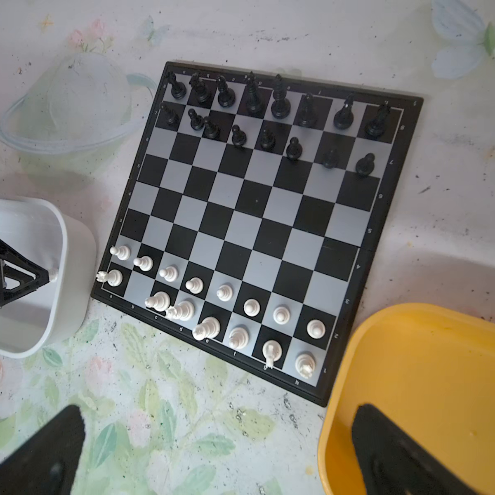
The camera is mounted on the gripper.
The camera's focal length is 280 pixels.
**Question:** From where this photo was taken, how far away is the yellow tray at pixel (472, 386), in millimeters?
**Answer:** 237 mm

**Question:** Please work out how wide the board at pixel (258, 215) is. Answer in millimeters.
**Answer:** 280 mm

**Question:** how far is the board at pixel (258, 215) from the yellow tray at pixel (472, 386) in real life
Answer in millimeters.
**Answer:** 234 mm

